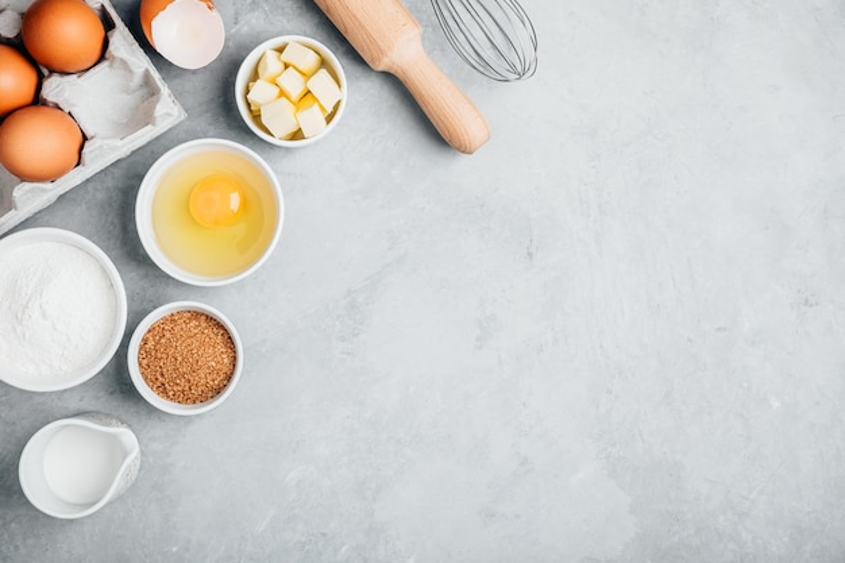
Prompt: How far should the jaws open to grab the white ceramic bowl at pixel [154, 186]?
Response: I'd estimate 99 millimetres.

Prompt: Check whether the width of the bowl of brown sugar at pixel [185, 358] is under 200 millimetres. Write 1 for yes and 0 for no.
Response: 1

Prompt: Range to the bowl of butter cube at pixel [290, 91]?
Response: 705 millimetres, roughly.

Prompt: How wide must the gripper open to fit around the bowl of butter cube at pixel [290, 91]?
Response: Roughly 76 millimetres.

